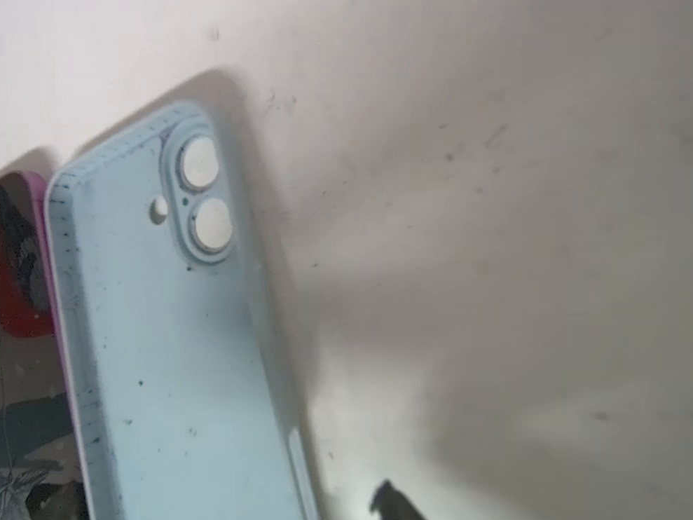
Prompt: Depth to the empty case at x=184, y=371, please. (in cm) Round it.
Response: I'd estimate 13 cm.

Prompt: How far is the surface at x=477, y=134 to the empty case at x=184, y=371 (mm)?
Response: ~96 mm

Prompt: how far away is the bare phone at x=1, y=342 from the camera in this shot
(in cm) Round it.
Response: About 15 cm from the camera.

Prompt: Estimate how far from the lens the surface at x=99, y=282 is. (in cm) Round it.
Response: 14 cm from the camera.

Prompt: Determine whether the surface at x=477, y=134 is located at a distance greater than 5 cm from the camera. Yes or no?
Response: yes

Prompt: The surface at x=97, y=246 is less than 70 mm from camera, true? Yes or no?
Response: no

